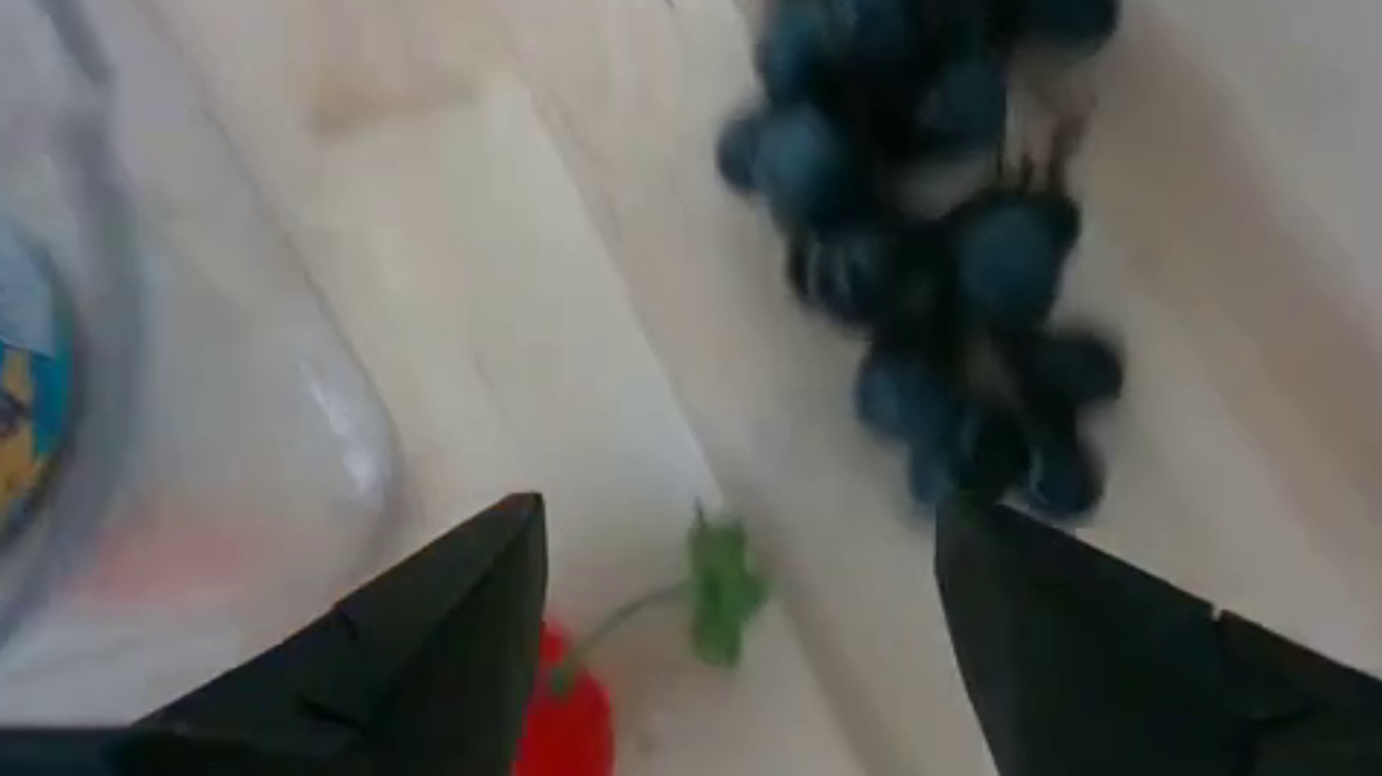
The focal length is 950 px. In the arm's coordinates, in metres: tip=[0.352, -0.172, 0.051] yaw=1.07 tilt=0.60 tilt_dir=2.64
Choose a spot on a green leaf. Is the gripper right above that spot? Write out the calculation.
Green leaf: at (730, 587)
Where the gripper would land: (722, 556)
Gap right in the image ≈ 0.001 m
Gap up in the image ≈ -0.006 m
Image right, in the arm's axes = (cos(yaw), sin(yaw)) = (cos(1.07), sin(1.07)) = (0.480, 0.877)
Image up, in the arm's axes = (-sin(yaw), cos(yaw)) = (-0.877, 0.480)
Move = gap right * image right + gap up * image up = 0.001 * (0.480, 0.877) + (-0.006) * (-0.877, 0.480) = (0.006, -0.002) m
Target = tip + move = (0.352, -0.172) + (0.006, -0.002) = (0.358, -0.174) m
Distance to move = sqrt(0.006^2 + (-0.002)^2) = 0.006 m
Lined up (within 0.02 m)? 0.006 < 0.02, so yes
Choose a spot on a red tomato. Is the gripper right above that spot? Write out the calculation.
Red tomato: at (561, 759)
Where the gripper would land: (722, 556)
Gap right in the image ≈ -0.027 m
Gap up in the image ≈ -0.032 m
Image right, in the arm's axes = (cos(yaw), sin(yaw)) = (cos(1.07), sin(1.07)) = (0.480, 0.877)
Image up, in the arm's axes = (-sin(yaw), cos(yaw)) = (-0.877, 0.480)
Move = gap right * image right + gap up * image up = -0.027 * (0.480, 0.877) + (-0.032) * (-0.877, 0.480) = (0.015, -0.039) m
Target = tip + move = (0.352, -0.172) + (0.015, -0.039) = (0.367, -0.211) m
Distance to move = sqrt(0.015^2 + (-0.039)^2) = 0.042 m
Lined up (within 0.02 m)? 0.042 >= 0.02, so no
